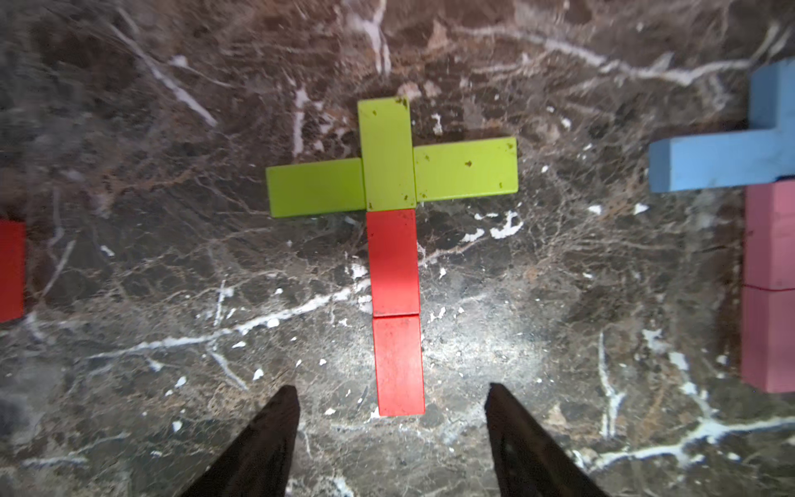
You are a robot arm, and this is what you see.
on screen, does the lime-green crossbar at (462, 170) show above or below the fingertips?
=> above
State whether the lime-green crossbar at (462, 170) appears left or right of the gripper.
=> right
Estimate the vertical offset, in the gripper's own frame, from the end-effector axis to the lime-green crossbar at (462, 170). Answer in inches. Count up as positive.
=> 2.0
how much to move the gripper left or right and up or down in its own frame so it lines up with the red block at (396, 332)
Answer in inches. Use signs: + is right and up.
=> 0.1, -1.4
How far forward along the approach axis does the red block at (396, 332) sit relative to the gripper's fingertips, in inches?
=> 2.7
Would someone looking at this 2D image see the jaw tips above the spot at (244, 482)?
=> yes
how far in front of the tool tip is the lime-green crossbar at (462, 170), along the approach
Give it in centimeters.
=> 10.0
